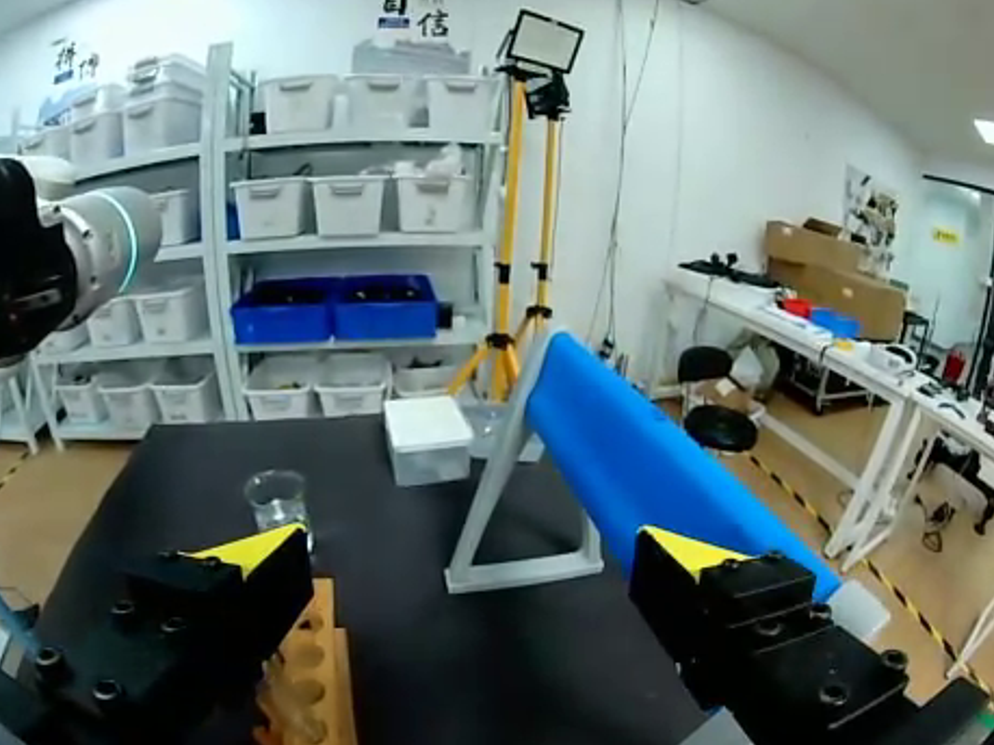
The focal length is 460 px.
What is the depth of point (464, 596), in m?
0.41
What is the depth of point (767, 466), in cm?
194.9
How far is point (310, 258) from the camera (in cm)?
219.9
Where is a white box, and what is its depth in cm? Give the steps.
Location: (429, 429)
Opposite edges: (389, 444), (470, 434)
Apparent size = √((470 − 389)² + (444 − 434)²) = 82 px
Actual size ≈ 10.5 cm
Distance = focal length × actual size ÷ apparent size = 460 × 10.5 ÷ 82 = 58.9 cm
